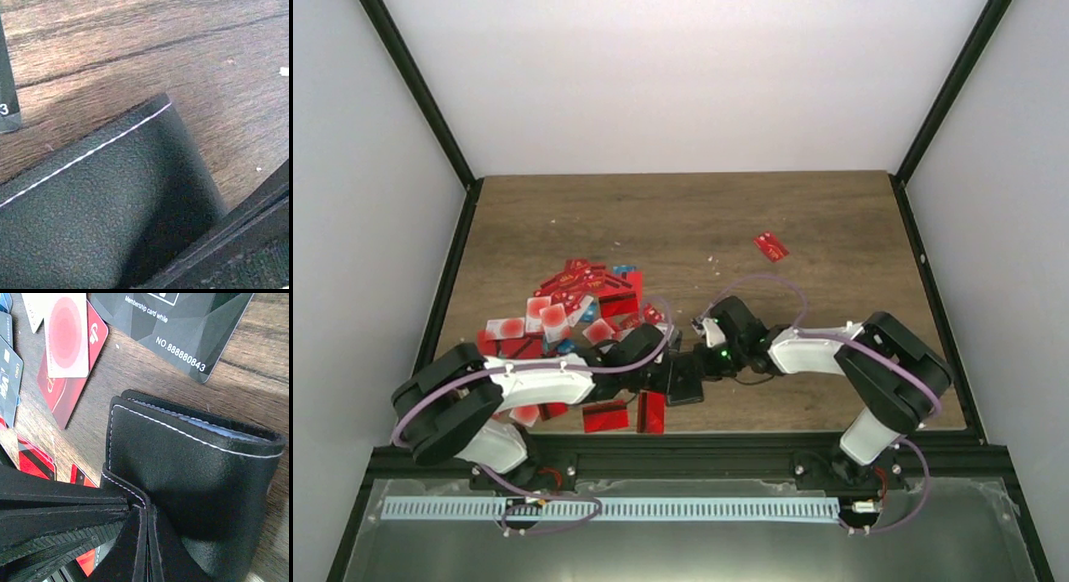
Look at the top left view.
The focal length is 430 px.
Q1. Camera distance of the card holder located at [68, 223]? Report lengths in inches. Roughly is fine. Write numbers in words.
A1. four inches

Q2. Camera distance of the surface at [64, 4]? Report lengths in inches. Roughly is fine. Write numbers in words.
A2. five inches

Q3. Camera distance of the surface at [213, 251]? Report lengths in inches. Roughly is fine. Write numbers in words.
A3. three inches

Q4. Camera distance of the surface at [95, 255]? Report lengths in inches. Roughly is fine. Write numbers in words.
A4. four inches

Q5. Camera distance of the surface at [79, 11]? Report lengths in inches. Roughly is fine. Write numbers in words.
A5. five inches

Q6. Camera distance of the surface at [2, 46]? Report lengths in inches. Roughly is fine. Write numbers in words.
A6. four inches

